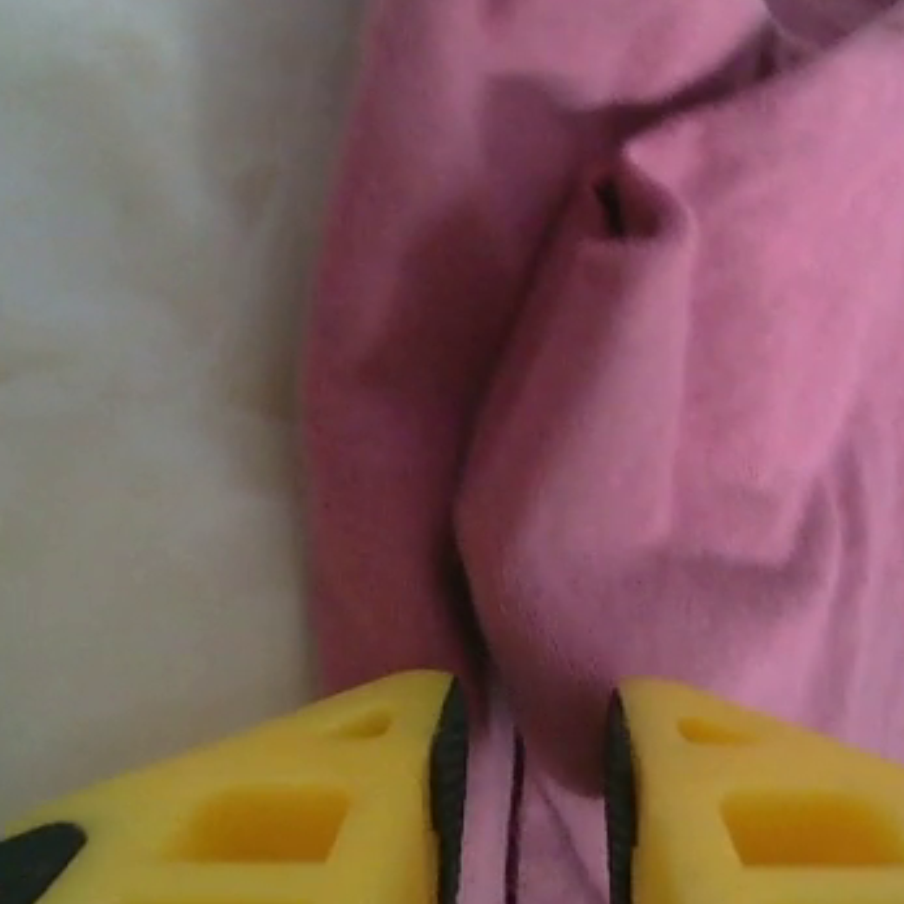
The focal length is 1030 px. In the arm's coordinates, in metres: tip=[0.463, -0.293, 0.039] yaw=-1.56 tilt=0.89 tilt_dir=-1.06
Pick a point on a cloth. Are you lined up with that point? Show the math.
Cloth: at (717, 277)
Going straight down, the gripper lands at: (414, 672)
Gap right in the image ~ 0.034 m
Gap up in the image ~ 0.041 m
Image right, in the arm's axes = (cos(yaw), sin(yaw)) = (cos(-1.56), sin(-1.56)) = (0.011, -1.000)
Image up, in the arm's axes = (-sin(yaw), cos(yaw)) = (1.000, 0.011)
Move = gap right * image right + gap up * image up = 0.034 * (0.011, -1.000) + 0.041 * (1.000, 0.011) = (0.041, -0.034) m
Goal = tip + move = (0.463, -0.293) + (0.041, -0.034) = (0.504, -0.327) m
Length of the move = sqrt(0.041**2 + (-0.034)**2) = 0.053 m
Lined up (within 0.02 m)? 0.053 >= 0.02, so no
